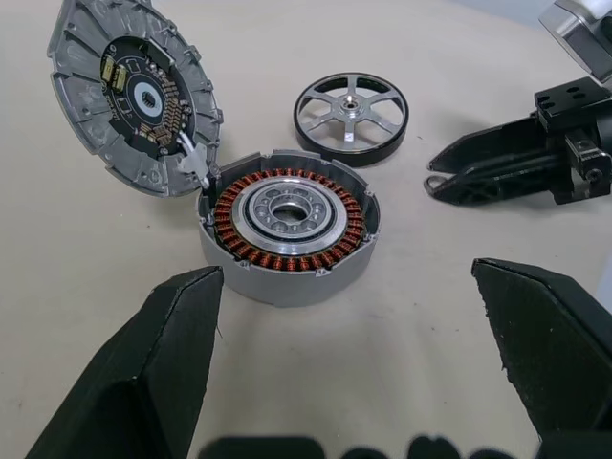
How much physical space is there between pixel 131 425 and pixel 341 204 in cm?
13.6

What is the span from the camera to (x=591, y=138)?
0.629 feet

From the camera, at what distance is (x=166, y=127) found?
16.1 centimetres

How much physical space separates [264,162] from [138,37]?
77 mm

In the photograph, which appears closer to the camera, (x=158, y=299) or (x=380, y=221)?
(x=158, y=299)

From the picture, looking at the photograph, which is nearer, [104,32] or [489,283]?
[489,283]

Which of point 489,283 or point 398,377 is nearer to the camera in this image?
point 489,283

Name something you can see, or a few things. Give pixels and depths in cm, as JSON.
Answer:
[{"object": "housing", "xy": [287, 238], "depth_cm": 16.3}]

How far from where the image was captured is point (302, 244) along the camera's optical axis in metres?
0.163

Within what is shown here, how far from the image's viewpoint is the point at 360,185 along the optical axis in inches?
7.55

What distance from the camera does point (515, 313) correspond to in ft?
0.277

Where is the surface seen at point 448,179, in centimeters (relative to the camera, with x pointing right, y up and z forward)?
(8.6, 3.2, 22.6)

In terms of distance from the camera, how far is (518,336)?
0.083 m

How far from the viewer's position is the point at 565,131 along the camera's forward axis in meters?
0.196

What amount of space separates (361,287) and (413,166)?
0.336 feet

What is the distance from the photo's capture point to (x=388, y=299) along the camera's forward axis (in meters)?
0.181

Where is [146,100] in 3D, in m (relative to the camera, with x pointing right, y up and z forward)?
(-0.065, 0.054, 0.153)

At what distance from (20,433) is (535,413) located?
0.155 metres
